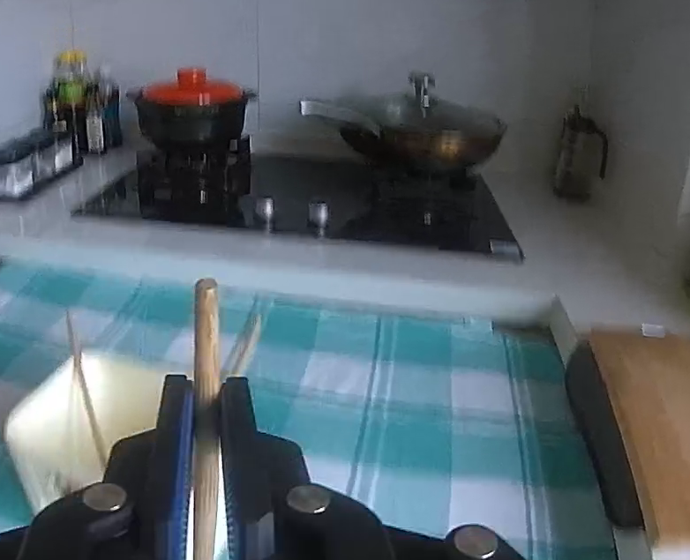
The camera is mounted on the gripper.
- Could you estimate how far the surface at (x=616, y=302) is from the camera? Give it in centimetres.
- Maybe 73.0 centimetres.
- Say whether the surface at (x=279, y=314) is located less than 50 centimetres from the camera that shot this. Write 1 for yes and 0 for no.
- 0
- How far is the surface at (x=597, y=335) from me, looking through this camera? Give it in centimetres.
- Depth: 62.1 centimetres.
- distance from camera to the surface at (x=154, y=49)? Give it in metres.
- Depth: 1.158 metres.
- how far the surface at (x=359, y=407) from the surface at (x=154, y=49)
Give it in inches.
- Straight line: 39.6 inches.
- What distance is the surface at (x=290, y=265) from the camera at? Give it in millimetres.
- Depth: 756 millimetres.
